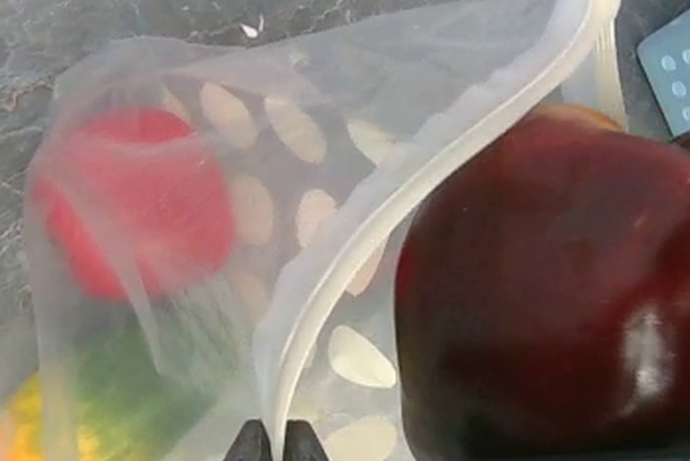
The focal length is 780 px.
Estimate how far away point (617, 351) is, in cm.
12.2
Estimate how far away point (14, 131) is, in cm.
34.1
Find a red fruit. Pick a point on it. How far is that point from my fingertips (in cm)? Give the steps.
Where the fingertips would meet: at (276, 432), depth ≈ 14.9 cm
Red fruit: at (600, 283), depth ≈ 12.4 cm
Ahead = object depth - fingertip depth = 12.4 - 14.9 = -2.5 cm
Right of the fingertips ≈ 5.2 cm
Down from the fingertips ≈ -2.7 cm
Total distance = √(ahead² + right² + down²) = √((-2.5)² + 5.2² + (-2.7)²) = 6.4 cm
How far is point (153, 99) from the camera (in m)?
0.344
